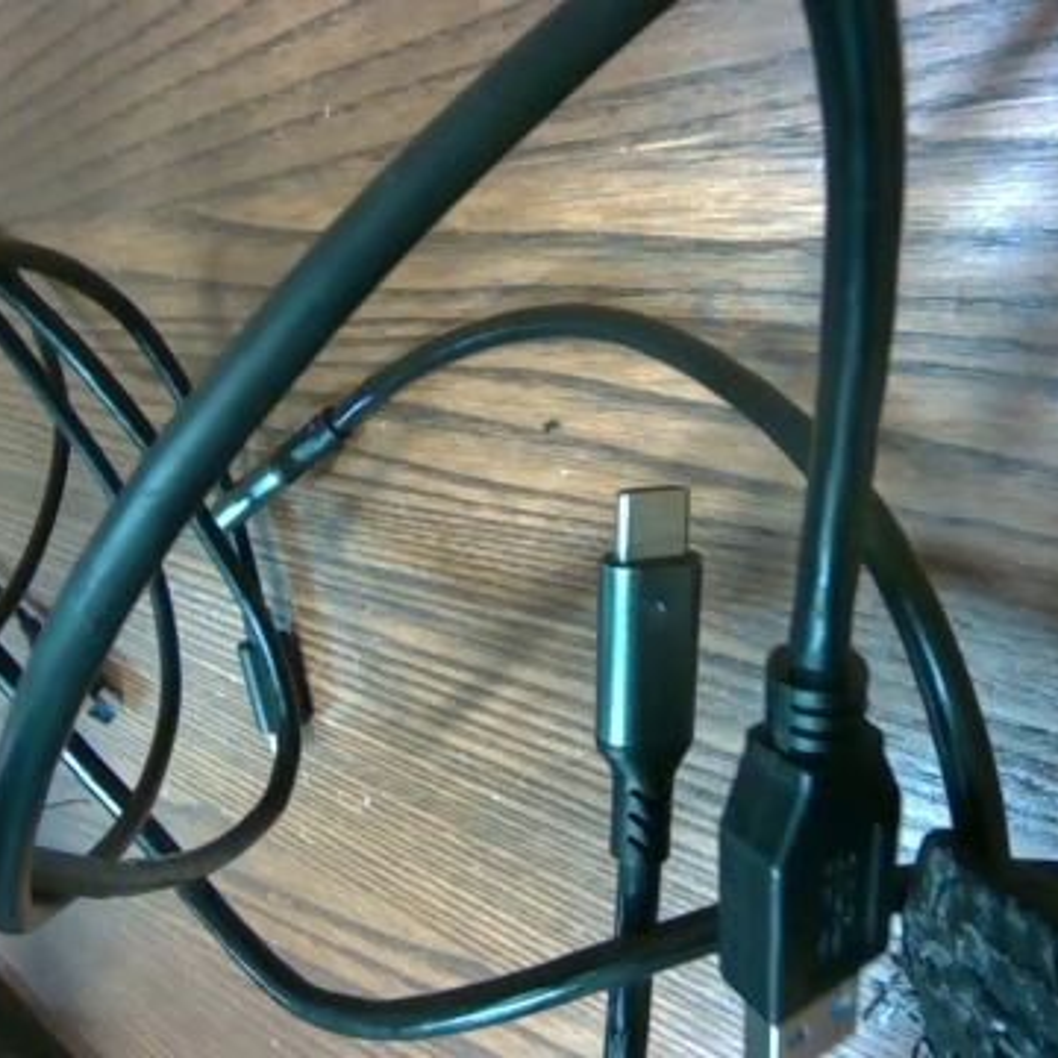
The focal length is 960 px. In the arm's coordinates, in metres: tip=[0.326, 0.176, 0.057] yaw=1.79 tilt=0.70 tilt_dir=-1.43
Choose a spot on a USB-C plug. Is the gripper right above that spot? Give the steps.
USB-C plug: pixel (648, 603)
Where the gripper would land: (733, 634)
Gap right in the picture: about 0.006 m (measured in the arm's xy plane; from this camera angle, the point appears left of the landing spot)
Gap up in the picture: about 0.023 m
Picture right, in the arm's axes = (cos(yaw), sin(yaw)) = (cos(1.79), sin(1.79)) = (-0.217, 0.976)
Picture up, in the arm's axes = (-sin(yaw), cos(yaw)) = (-0.976, -0.217)
Move = gap right * picture right + gap up * picture up = 0.006 * (-0.217, 0.976) + 0.023 * (-0.976, -0.217) = (-0.024, 0.001) m
New position = tip + move = (0.326, 0.176) + (-0.024, 0.001) = (0.302, 0.177) m
Distance to move = sqrt((-0.024)^2 + 0.001^2) = 0.024 m
Lined up (within 0.02 m)? 0.024 >= 0.02, so no
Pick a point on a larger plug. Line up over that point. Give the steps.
Larger plug: pixel (803, 853)
Where the gripper would land: (733, 634)
Gap right in the picture: about 0.029 m
Gap up in the picture: about 0.010 m (measured in the arm's xy plane; from this camera angle, the point appears below the landing spot)
Picture right, in the arm's axes = (cos(yaw), sin(yaw)) = (cos(1.79), sin(1.79)) = (-0.217, 0.976)
Picture up, in the arm's axes = (-sin(yaw), cos(yaw)) = (-0.976, -0.217)
Move = gap right * picture right + gap up * picture up = 0.029 * (-0.217, 0.976) + 0.010 * (-0.976, -0.217) = (-0.016, 0.026) m
New position = tip + move = (0.326, 0.176) + (-0.016, 0.026) = (0.310, 0.202) m
Distance to move = sqrt((-0.016)^2 + 0.026^2) = 0.031 m
Lined up before the move (within 0.02 m)? 0.031 >= 0.02, so no
